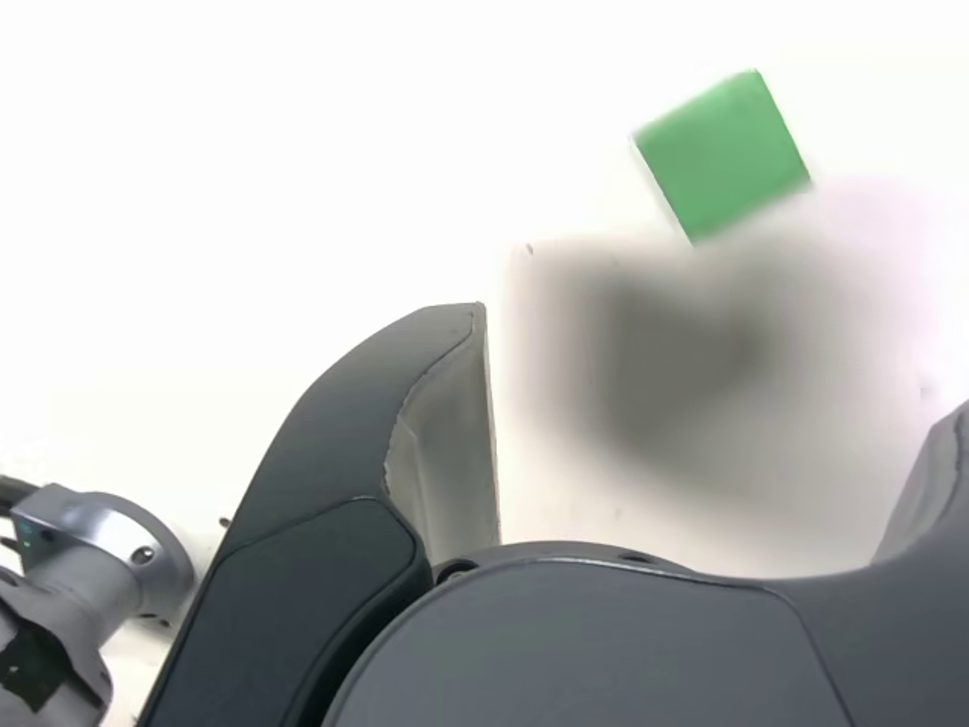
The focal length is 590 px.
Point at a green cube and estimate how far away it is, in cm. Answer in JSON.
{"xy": [721, 155], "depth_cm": 19.0}
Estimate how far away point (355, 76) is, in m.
0.24
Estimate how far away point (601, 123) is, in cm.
22.7
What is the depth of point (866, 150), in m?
0.21
